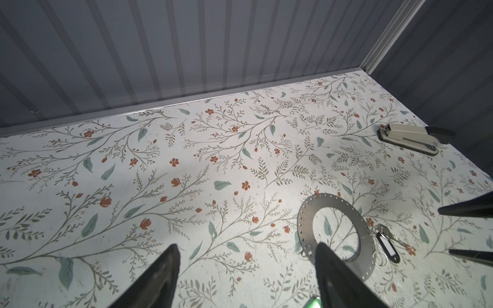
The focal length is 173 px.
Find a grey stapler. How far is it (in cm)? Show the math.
Location: (408, 136)
Opposite edges: (412, 150), (417, 126)
Size in the image = √((417 - 412)² + (150 - 126)²) = 25 px
Actual size ≈ 5.9 cm
Distance = focal length · actual size / size in the image = 173 · 5.9 / 25 = 40.8 cm
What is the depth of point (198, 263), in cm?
25.1
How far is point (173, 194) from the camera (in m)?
0.298
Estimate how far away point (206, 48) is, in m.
0.388
